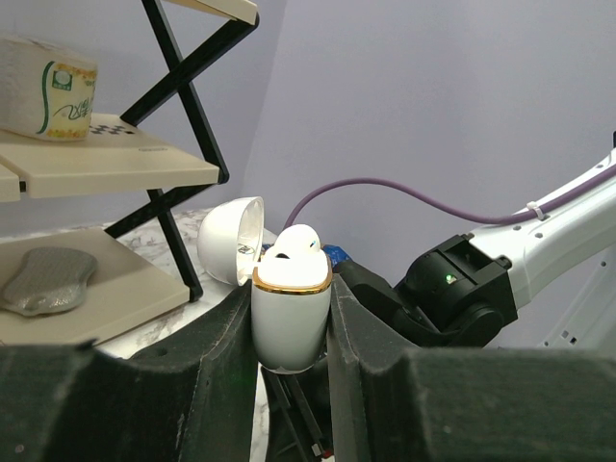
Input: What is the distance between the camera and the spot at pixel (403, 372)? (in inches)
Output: 1.5 inches
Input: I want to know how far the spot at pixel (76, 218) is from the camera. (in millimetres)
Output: 694 millimetres
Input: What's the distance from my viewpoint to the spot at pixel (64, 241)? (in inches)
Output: 24.1 inches
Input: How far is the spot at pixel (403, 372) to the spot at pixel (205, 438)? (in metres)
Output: 0.045 metres
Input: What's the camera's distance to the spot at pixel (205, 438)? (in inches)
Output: 2.6 inches
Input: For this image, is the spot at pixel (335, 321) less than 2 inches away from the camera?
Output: no
